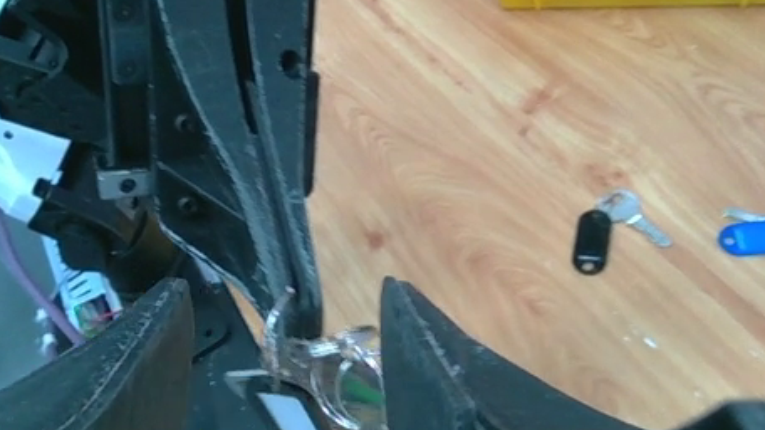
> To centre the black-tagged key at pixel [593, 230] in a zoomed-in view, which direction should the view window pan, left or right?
right
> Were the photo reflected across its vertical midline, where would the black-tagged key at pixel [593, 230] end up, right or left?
left
